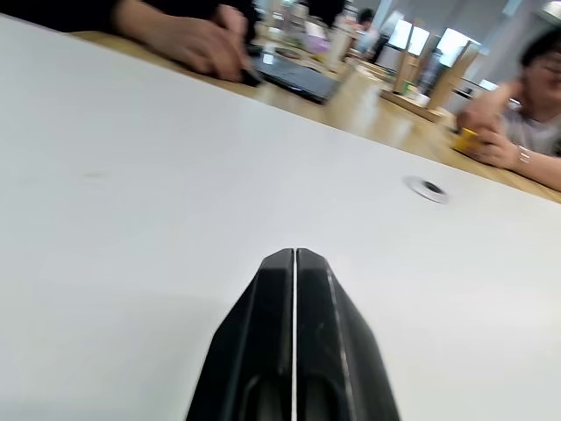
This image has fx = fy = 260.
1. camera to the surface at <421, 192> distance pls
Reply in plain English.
It's 31.8 centimetres away.
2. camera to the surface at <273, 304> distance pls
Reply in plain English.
It's 6.6 centimetres away.
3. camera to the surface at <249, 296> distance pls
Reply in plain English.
It's 6.9 centimetres away.
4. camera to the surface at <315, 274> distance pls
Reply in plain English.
It's 7.3 centimetres away.
